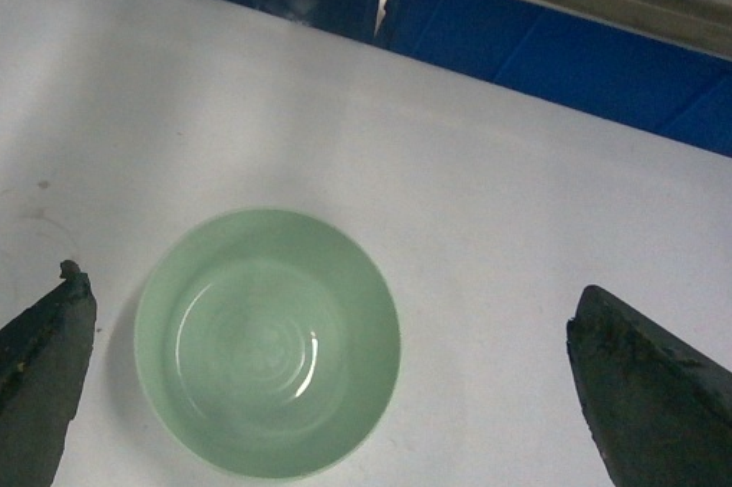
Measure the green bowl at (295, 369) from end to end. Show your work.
Real size ≈ 11.7 cm
Opposite edges: (174, 248), (365, 439)
Apparent size = √((365 - 174)² + (439 - 248)²) = 270 px
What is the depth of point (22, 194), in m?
0.311
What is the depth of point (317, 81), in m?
0.384
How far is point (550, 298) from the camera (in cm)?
33.3
